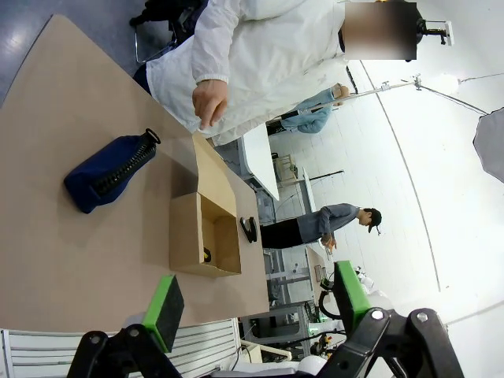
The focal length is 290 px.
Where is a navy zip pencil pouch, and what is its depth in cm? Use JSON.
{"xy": [106, 174], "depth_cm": 40.7}
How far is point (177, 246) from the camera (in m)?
0.656
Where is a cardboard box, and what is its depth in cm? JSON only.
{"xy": [185, 233], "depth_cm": 65.9}
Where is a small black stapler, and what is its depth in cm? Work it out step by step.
Location: (248, 230)
Opposite edges: (247, 218), (251, 243)
Size in the image = √((251 - 247)² + (243 - 218)²) = 25 px
Physical size ≈ 10.7 cm
Depth = focal length · physical size / size in the image = 290 · 10.7 / 25 = 124.1 cm
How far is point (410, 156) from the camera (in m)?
4.123
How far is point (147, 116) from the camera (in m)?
0.694
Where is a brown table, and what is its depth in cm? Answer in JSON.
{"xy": [64, 260], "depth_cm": 37.5}
